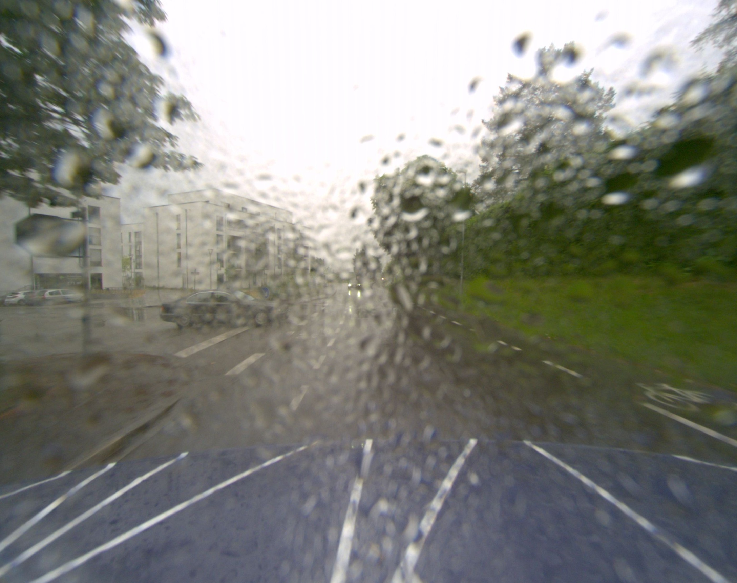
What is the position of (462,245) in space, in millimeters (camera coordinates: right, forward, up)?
(7181, 23284, 3515)

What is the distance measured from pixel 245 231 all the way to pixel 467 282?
4382 cm

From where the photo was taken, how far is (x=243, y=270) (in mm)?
54111

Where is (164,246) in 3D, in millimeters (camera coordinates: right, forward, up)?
(-32632, 49420, 7283)

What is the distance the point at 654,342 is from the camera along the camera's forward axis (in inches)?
232

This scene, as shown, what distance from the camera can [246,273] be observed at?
2149 inches

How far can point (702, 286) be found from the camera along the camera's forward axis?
743 cm

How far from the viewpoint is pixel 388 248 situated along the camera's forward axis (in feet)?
116

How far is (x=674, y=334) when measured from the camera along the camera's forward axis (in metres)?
6.11

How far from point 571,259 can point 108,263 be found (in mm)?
55187

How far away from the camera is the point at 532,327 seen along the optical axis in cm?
908

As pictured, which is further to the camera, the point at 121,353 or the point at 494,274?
the point at 494,274

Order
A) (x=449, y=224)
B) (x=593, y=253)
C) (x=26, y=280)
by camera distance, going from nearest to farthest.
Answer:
(x=593, y=253)
(x=449, y=224)
(x=26, y=280)

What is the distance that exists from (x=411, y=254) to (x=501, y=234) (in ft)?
60.9

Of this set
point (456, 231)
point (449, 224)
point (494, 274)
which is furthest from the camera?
point (449, 224)

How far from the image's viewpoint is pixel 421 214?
29.1 metres

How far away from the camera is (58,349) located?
30.6ft

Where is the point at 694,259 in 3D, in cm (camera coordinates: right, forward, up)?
(796, 746, 78)

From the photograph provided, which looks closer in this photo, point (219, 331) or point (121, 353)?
point (121, 353)

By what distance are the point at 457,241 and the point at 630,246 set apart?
15395 mm

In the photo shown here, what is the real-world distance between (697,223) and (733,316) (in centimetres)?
272

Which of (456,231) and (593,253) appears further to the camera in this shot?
(456,231)

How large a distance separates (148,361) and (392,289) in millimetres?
38901
